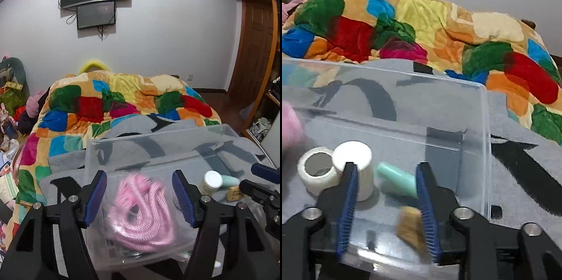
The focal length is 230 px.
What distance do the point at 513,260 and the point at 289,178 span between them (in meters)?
0.20

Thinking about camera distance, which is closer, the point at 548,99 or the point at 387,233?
the point at 387,233

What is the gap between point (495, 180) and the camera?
0.717 ft

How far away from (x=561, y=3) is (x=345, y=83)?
5.863ft

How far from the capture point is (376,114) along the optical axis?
0.24 meters

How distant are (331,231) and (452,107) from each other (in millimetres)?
172

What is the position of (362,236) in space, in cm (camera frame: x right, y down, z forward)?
(-4.4, 7.8, 17.0)

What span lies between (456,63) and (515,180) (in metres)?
0.50

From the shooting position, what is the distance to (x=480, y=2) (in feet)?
4.55

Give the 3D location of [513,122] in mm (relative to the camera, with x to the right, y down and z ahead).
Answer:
(141, -24, 335)

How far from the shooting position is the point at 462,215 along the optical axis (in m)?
0.08

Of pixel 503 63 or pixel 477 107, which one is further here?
pixel 503 63

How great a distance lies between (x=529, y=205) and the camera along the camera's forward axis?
0.20 m

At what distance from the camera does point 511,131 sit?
0.30m

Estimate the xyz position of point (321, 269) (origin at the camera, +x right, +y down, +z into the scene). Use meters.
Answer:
(-0.070, 0.102, 0.144)

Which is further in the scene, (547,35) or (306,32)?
(547,35)

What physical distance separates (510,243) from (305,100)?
0.830 feet

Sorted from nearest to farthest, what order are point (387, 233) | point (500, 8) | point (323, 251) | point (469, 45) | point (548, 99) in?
point (323, 251), point (387, 233), point (548, 99), point (469, 45), point (500, 8)

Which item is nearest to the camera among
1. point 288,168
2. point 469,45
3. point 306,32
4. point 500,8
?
point 288,168

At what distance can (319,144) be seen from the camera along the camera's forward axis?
228mm

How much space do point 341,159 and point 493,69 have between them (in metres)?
0.51

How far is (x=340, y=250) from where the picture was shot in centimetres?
6.4

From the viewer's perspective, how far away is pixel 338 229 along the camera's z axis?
0.231 feet
